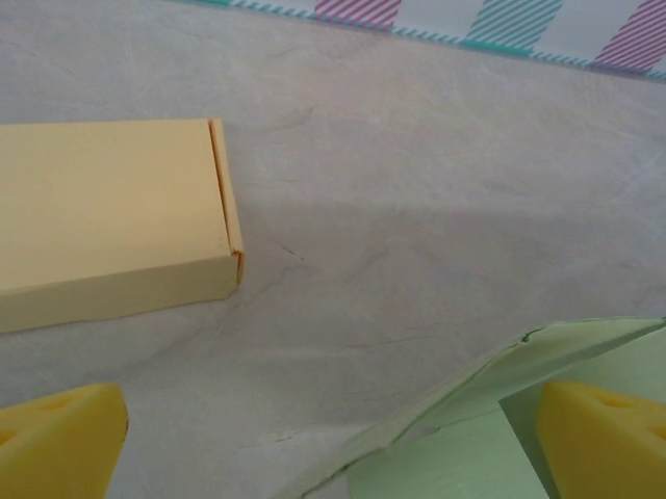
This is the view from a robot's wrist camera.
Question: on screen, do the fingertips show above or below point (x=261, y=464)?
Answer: above

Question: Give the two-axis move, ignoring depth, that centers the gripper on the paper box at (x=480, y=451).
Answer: right by 8.6 centimetres, down by 13.1 centimetres

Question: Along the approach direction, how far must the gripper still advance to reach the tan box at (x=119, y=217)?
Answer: 13.2 centimetres

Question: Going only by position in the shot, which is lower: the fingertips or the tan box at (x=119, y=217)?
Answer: the fingertips

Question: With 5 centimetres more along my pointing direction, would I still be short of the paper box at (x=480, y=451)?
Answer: yes

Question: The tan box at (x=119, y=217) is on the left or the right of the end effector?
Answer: left

